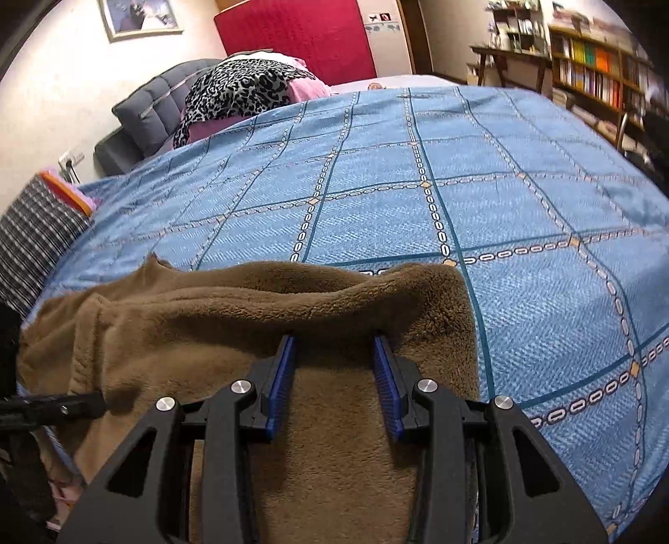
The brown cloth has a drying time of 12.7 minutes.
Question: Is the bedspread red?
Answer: No, it's blue.

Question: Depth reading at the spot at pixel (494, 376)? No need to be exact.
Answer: Roughly 0.11 m.

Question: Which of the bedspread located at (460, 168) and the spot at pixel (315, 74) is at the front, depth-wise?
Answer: The bedspread located at (460, 168).

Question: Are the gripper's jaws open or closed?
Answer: The gripper's jaws are open.

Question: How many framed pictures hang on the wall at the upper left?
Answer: There is one framed picture there.

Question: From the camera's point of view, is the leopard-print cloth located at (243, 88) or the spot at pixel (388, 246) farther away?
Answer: The leopard-print cloth located at (243, 88).

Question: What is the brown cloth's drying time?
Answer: 12.7 minutes

